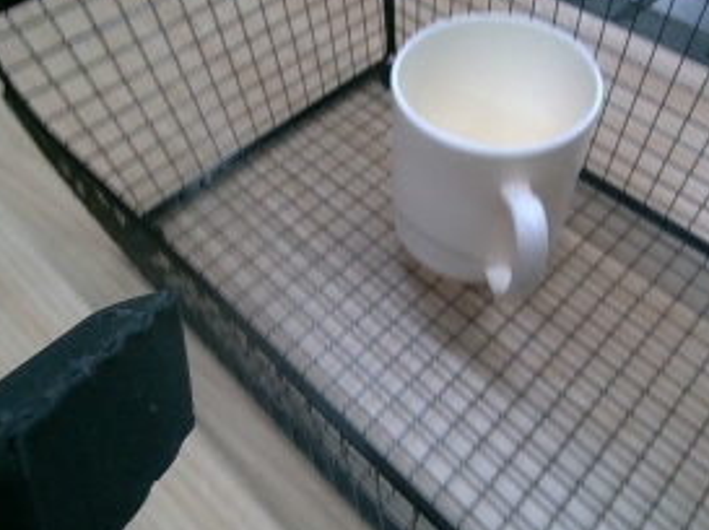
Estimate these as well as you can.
How wide do my fingers need to spread to hold the cup @ (x=497, y=76)? Tell me briefly. Answer: Just about 0.071 m.
Ranking the basket @ (x=523, y=429) and the rounded handle @ (x=515, y=276) by distance from the camera, which comes out farther? Answer in a sentence. Answer: That's the basket.
What is the maximum extent of the cup @ (x=497, y=76)? Tell me briefly. Answer: 0.114 m, roughly.
what is distance between the rounded handle @ (x=515, y=276) and the basket @ (x=523, y=429)
Tell me briefly. Answer: Close to 0.075 m.
